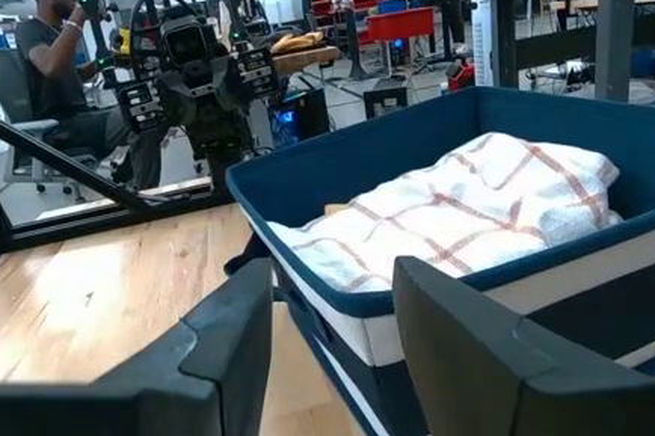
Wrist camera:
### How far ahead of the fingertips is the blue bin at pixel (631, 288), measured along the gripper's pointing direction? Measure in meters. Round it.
About 0.12 m.

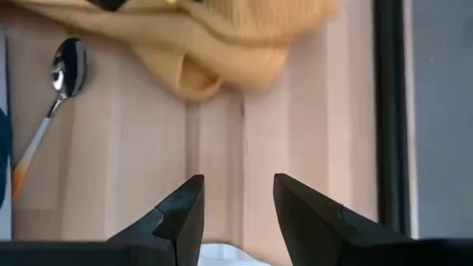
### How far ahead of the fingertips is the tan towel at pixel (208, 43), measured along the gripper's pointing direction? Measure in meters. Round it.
About 0.15 m.

